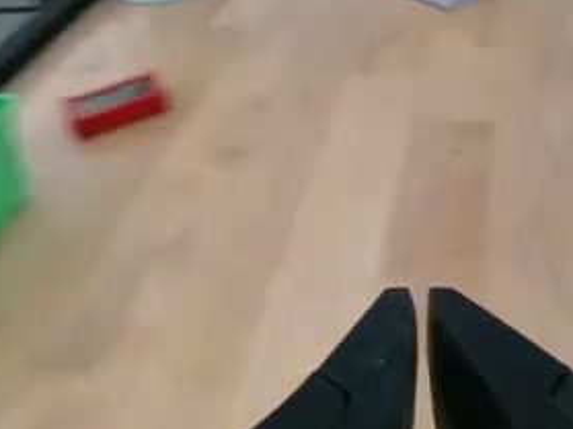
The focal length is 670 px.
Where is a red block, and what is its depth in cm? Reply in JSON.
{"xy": [118, 105], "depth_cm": 41.3}
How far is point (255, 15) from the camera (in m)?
0.520
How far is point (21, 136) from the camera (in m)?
0.424
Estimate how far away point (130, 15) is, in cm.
54.7
